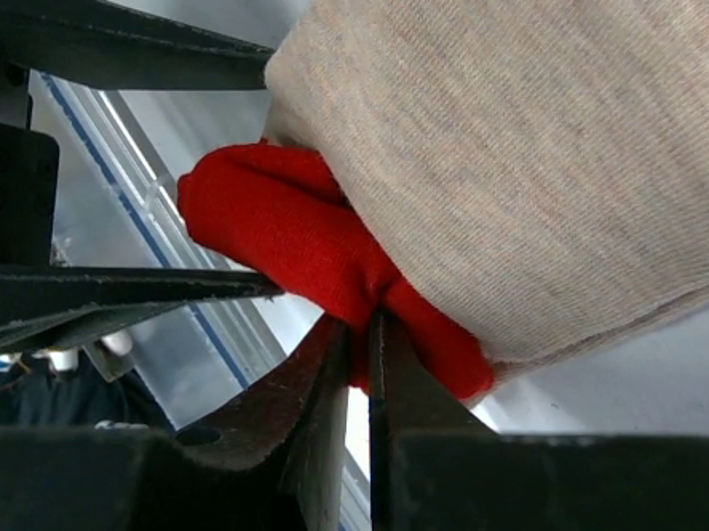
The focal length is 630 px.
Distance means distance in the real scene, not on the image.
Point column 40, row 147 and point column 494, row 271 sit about fourteen centimetres from each other.
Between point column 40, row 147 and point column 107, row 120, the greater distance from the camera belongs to point column 107, row 120.
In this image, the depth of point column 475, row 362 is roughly twelve centimetres.
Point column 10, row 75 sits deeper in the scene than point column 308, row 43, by six centimetres.
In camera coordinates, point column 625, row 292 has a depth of nine centimetres.
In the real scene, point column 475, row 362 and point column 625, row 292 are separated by four centimetres, point to point.
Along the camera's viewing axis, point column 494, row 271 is eleven centimetres out.
